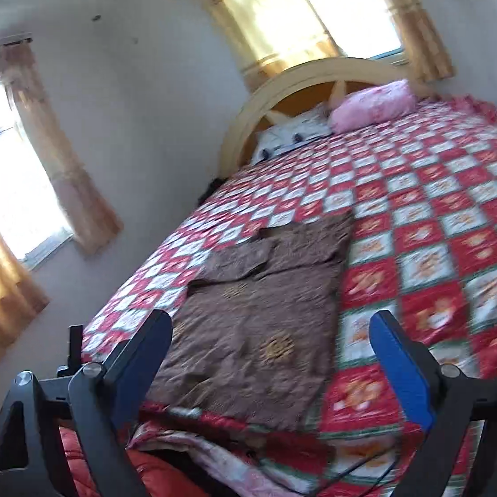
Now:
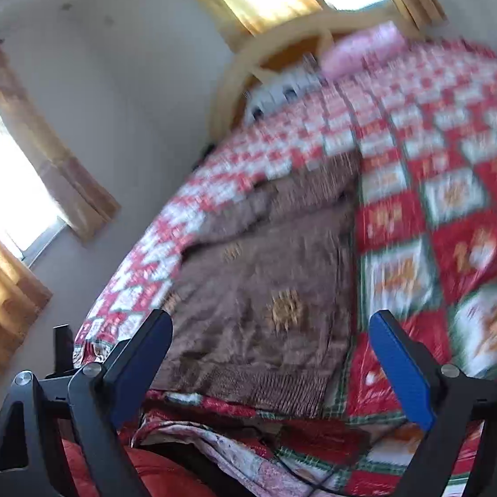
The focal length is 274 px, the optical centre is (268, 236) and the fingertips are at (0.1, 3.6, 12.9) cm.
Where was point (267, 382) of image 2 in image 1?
[257, 403]
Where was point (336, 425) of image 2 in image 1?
[309, 440]
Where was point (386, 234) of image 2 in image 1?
[366, 294]
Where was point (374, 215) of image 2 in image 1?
[358, 276]
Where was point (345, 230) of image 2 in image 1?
[333, 286]
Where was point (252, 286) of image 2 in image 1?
[250, 325]
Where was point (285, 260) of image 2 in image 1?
[280, 307]
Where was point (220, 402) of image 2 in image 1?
[217, 416]
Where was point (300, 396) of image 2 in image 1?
[284, 415]
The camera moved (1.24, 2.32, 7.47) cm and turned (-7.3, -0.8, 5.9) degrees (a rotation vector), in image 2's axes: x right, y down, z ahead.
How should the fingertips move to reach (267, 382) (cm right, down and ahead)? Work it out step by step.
Same point in image 1: (257, 403)
Lens distortion: too large to triangulate
Estimated depth ~ 25.4 cm
Right of the camera ~ -0.2 cm
Down from the camera ~ 15.1 cm
Offset = (right, down, depth) - fingertips = (-0.2, 15.1, 25.4) - (0.1, 3.6, 12.9) = (-0.3, 11.5, 12.5) cm
Between the fingers? no
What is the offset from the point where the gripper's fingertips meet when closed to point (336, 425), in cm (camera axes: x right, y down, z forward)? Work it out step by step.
Same point in image 1: (309, 440)
Lens distortion: too large to triangulate
Estimated depth ~ 18.7 cm
Right of the camera ~ 5.7 cm
Down from the camera ~ 16.1 cm
Offset = (right, down, depth) - fingertips = (5.7, 16.1, 18.7) - (0.1, 3.6, 12.9) = (5.6, 12.5, 5.8) cm
Between the fingers? no
